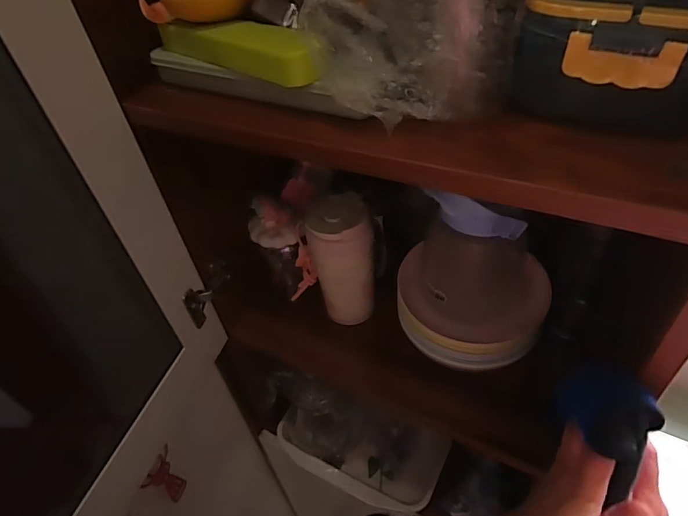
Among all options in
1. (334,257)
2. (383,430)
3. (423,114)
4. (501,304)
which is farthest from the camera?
(383,430)

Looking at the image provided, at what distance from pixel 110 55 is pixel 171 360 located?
34.6 cm

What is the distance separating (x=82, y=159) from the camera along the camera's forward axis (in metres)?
0.39

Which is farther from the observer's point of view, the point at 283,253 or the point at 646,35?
the point at 283,253

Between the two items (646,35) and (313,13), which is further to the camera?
(313,13)

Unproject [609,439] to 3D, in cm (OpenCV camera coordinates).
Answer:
(18.8, 12.8, 31.9)

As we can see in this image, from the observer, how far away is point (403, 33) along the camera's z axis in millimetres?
304

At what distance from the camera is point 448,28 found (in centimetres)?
27.8

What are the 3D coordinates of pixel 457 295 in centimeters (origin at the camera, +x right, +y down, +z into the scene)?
(12.8, 4.3, 50.8)

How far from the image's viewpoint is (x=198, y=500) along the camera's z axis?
80.1 centimetres

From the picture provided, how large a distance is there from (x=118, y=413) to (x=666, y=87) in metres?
0.57

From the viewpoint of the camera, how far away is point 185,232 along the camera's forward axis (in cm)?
53.3

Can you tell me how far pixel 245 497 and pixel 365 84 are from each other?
870mm

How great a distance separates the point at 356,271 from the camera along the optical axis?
1.843 feet

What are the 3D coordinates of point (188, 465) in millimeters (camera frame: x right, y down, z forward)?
(-258, 345, 750)

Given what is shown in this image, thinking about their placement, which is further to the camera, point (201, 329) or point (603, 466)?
point (201, 329)

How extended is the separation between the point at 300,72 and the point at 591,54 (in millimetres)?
189

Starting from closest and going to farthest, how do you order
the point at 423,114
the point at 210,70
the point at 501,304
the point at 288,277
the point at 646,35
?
1. the point at 646,35
2. the point at 423,114
3. the point at 210,70
4. the point at 501,304
5. the point at 288,277

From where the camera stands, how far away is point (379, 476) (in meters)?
0.80

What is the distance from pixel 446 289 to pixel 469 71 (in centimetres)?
27.5

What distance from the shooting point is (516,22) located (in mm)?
278

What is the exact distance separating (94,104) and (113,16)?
78 millimetres

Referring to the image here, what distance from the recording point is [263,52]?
0.35m
